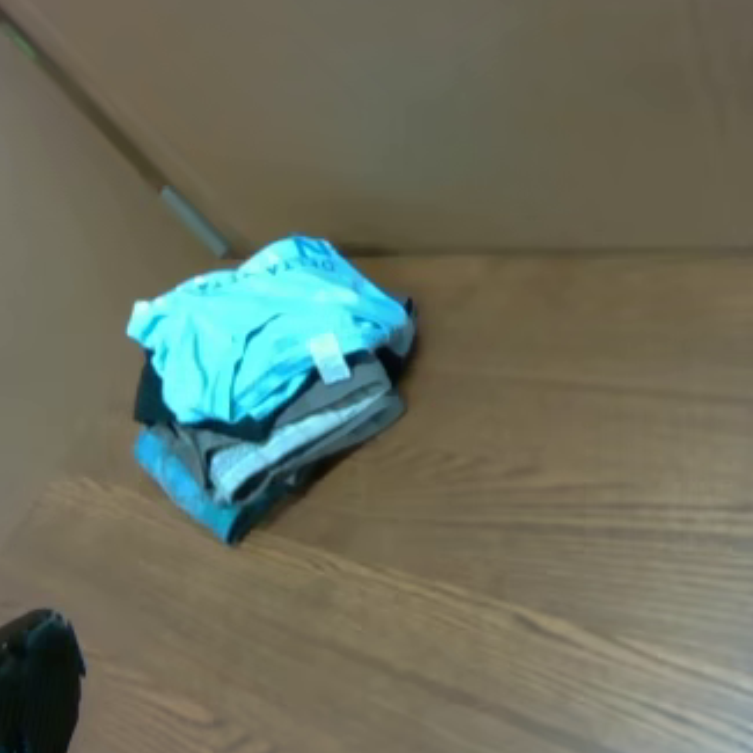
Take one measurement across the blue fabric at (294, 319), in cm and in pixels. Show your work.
Real span: about 22.7 cm
Opposite edges: (163, 377), (373, 285)
Span in the image = sqrt((373 - 163)^2 + (377 - 285)^2) = 229 px
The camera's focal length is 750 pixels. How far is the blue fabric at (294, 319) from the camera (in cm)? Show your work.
Distance from the camera = focal length * real span / span in the image = 750 * 22.7 / 229 = 74.3 cm
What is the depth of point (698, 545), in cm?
54.4
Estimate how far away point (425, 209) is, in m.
0.83
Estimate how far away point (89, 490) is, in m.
0.93
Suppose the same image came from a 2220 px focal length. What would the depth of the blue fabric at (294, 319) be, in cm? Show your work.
Distance from the camera = focal length * real span / span in the image = 2220 * 22.7 / 229 = 220.1 cm
